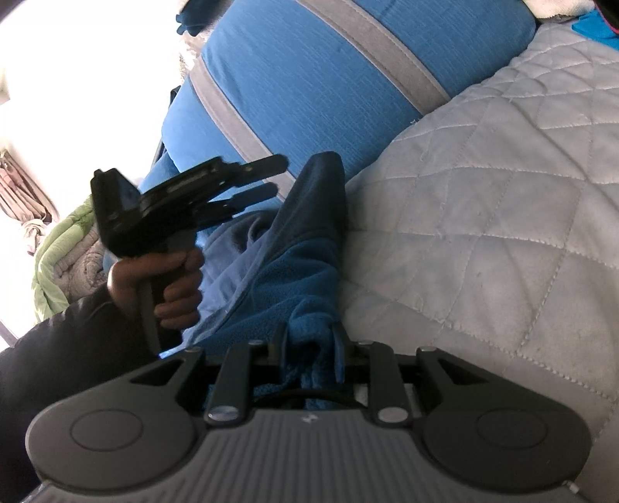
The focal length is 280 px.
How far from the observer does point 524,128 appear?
125mm

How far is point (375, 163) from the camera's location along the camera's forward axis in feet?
0.942

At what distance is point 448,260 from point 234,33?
37.7cm

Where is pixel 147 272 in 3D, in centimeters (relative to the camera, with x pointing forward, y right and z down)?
(23.0, -14.4, 0.9)

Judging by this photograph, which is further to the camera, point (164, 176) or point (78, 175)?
point (78, 175)

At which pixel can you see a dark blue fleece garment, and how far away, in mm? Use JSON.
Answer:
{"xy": [306, 267], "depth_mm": 205}

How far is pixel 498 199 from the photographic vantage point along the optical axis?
0.398ft

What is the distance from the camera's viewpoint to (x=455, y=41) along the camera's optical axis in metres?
0.193

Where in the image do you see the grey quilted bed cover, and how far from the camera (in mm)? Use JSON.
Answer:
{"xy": [484, 194], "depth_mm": 132}

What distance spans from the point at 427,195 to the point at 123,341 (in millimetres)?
296

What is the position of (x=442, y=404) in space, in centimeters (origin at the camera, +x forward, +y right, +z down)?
(5.6, 3.2, 3.3)

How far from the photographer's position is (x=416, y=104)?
0.258 m

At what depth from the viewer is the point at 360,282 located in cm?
20.3

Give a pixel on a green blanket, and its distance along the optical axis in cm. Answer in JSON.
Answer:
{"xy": [62, 248], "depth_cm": 73.6}

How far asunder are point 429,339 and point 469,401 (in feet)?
0.200

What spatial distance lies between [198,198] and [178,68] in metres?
0.469

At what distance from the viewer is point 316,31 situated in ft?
0.795

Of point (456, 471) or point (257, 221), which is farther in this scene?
point (257, 221)

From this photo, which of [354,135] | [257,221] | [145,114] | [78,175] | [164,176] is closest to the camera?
[354,135]

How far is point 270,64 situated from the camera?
285mm
